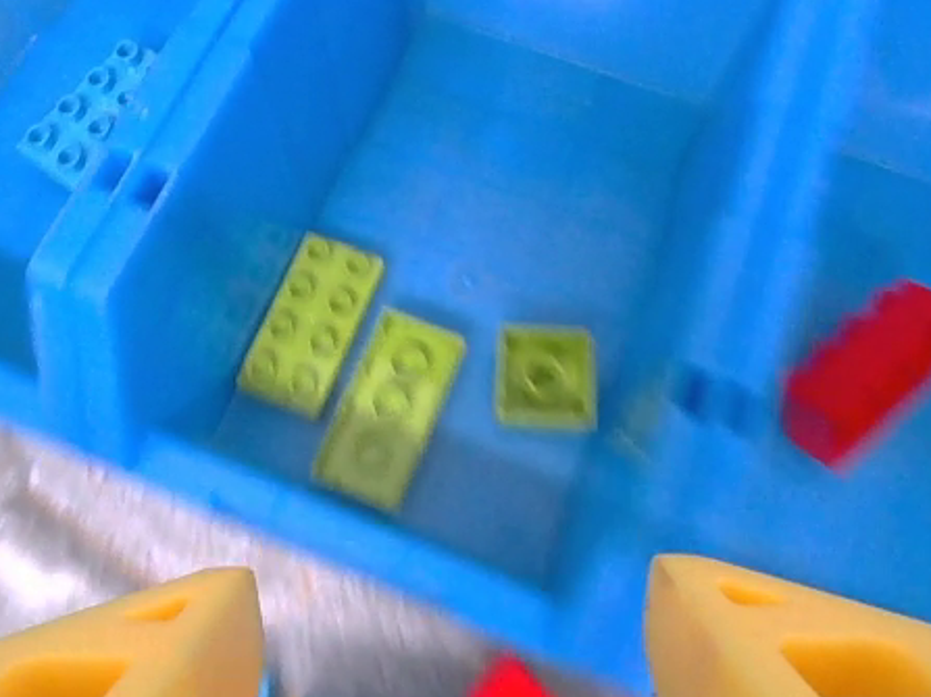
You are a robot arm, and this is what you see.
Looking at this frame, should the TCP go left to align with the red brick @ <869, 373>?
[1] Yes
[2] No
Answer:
[2]
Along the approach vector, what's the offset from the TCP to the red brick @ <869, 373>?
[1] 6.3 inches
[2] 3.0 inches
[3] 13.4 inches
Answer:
[1]
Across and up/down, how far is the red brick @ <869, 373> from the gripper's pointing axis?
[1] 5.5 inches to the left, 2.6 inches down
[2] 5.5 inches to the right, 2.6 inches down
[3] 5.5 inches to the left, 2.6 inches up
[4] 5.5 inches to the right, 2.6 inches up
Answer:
[2]
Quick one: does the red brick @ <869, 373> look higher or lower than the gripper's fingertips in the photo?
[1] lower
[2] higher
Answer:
[2]
